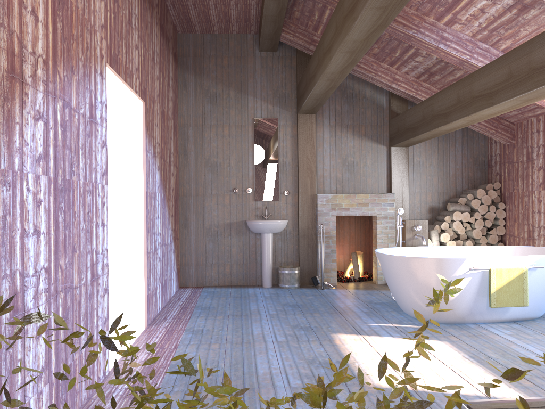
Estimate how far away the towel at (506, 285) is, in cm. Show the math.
Edge pixels: (508, 267), (508, 307)
True size ~ 35.6 cm
Apparent size = 307 - 267 = 40 px
Focal length ~ 470 px
Distance from the camera = focal length * true size / apparent size = 470 * 35.6 / 40 = 418.3 cm
